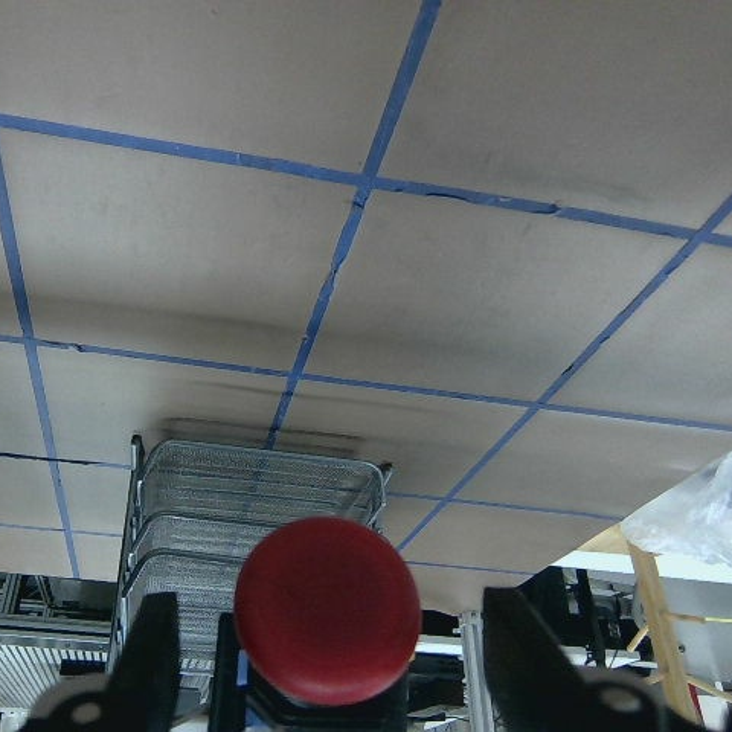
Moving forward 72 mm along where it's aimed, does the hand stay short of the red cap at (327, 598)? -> nope
